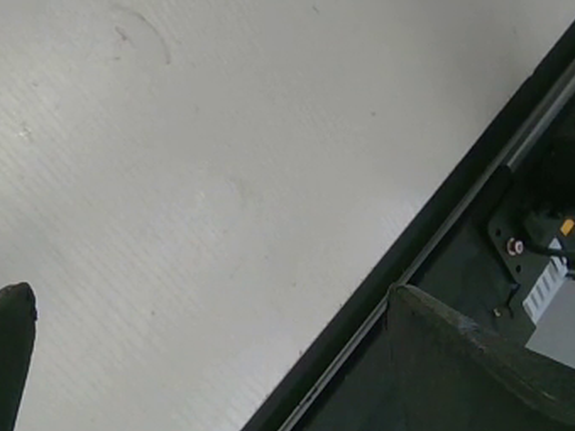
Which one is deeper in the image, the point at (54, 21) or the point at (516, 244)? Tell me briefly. The point at (516, 244) sits farther back.
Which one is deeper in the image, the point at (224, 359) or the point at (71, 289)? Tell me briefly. The point at (224, 359) sits farther back.
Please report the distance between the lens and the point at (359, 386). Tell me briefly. The camera is 47.3 centimeters from the point at (359, 386).
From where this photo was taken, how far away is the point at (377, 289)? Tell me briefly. I'd estimate 48.9 centimeters.
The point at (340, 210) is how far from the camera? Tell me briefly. The camera is 46.2 centimeters from the point at (340, 210).
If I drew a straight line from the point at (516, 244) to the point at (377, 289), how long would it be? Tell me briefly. Estimated: 14.6 centimeters.
